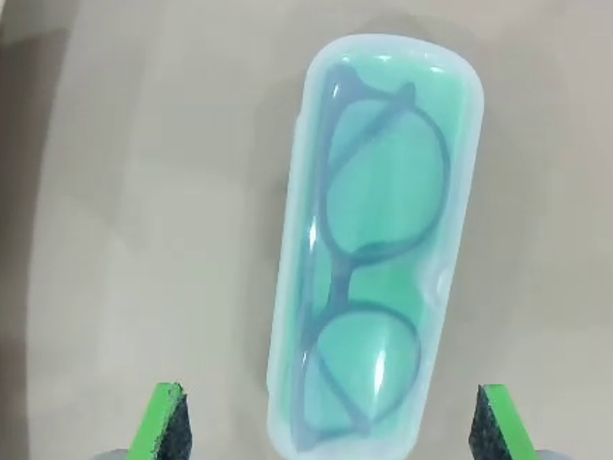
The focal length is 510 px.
the spot at pixel (547,23) distance from viewpoint ... 18 centimetres
the spot at pixel (580,42) z-depth ... 18 centimetres
nearer item, the spot at pixel (351,268) vs the spot at pixel (264,424) ... the spot at pixel (351,268)
depth of the spot at pixel (105,32) ... 19 centimetres
the spot at pixel (265,410) distance from lens ... 22 centimetres
distance camera to the spot at pixel (32,356) ... 22 centimetres
